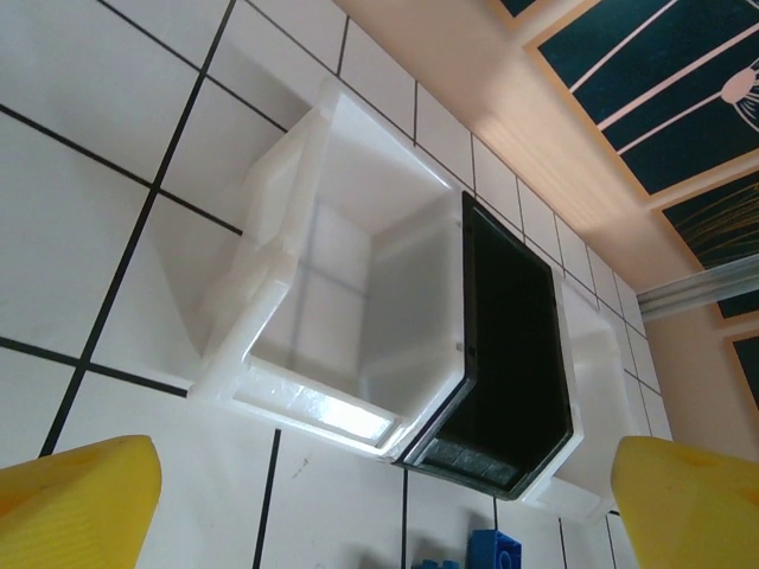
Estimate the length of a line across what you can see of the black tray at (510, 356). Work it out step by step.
Real size ~ 18.3 cm
Opposite edges: (476, 489), (536, 255)
Apparent size = sqrt((536 - 476)**2 + (489 - 255)**2) = 242 px
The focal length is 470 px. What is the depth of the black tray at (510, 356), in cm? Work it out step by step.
Distance from the camera = focal length * real size / apparent size = 470 * 18.3 / 242 = 35.5 cm
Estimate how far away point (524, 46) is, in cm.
48.6
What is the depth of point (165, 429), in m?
0.210
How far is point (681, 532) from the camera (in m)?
0.074
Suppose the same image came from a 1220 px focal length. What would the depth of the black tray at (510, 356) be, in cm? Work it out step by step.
Distance from the camera = focal length * real size / apparent size = 1220 * 18.3 / 242 = 92.3 cm
